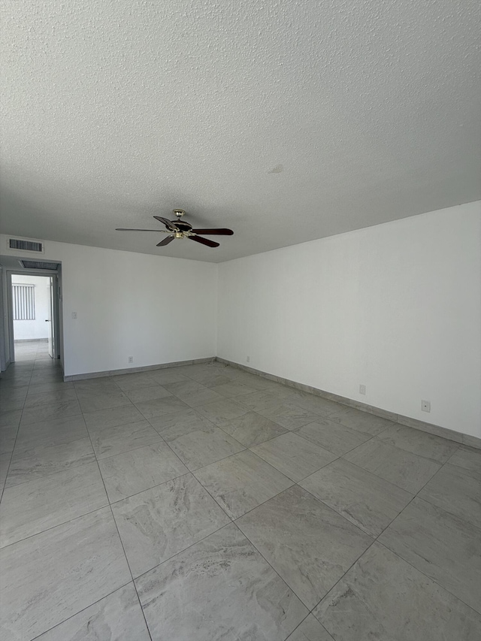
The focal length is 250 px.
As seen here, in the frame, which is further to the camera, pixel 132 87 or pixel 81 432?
pixel 81 432

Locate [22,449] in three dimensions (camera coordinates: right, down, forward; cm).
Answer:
(-213, 127, 246)

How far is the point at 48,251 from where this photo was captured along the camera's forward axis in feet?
14.4

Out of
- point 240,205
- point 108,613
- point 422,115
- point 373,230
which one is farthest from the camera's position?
point 373,230

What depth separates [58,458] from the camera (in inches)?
92.2

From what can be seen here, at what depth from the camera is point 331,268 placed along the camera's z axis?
392 centimetres

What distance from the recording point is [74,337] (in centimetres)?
471

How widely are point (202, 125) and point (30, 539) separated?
9.04 ft

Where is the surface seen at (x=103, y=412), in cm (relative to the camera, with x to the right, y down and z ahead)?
(-183, 122, 336)

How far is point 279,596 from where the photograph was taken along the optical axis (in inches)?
48.6

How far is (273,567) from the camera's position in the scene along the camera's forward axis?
1369 mm

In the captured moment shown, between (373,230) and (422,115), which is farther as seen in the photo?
(373,230)

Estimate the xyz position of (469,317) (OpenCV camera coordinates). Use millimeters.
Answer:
(2414, -32, 2652)

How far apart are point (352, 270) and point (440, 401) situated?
1.95 metres

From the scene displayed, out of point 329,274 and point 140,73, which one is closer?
point 140,73

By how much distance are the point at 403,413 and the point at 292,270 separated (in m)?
2.73

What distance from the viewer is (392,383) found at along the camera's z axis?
3244 mm

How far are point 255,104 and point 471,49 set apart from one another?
0.98 meters

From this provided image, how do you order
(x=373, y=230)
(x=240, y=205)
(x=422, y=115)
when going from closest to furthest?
(x=422, y=115) → (x=240, y=205) → (x=373, y=230)

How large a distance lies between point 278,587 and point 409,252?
133 inches

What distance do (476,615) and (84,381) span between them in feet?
17.6

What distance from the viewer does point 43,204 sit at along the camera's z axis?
2.86 m

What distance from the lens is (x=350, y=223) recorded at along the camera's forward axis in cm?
333
